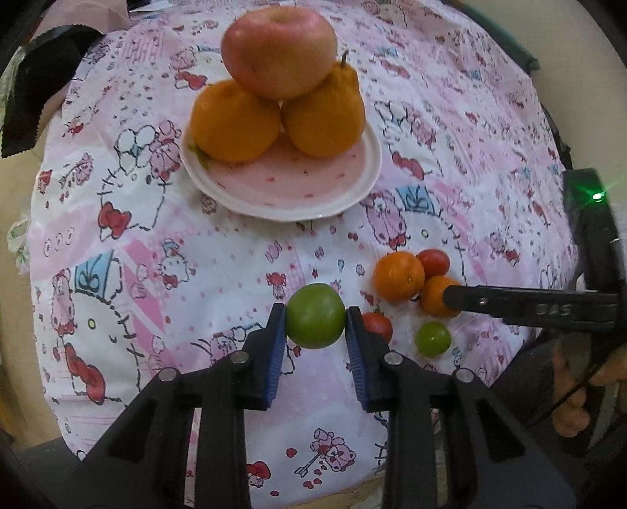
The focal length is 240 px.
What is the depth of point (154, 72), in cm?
21.1
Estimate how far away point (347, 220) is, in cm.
21.9
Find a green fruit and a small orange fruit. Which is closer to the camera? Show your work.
Green fruit: at (314, 311), depth ≈ 10.9 cm
Small orange fruit: at (399, 274), depth ≈ 18.2 cm
Comparison: 10.9 < 18.2
Closer to the camera: green fruit
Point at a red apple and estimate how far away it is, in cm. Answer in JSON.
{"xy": [279, 52], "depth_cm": 10.6}
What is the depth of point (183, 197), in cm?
18.2
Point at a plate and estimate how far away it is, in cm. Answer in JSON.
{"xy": [284, 186], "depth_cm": 21.7}
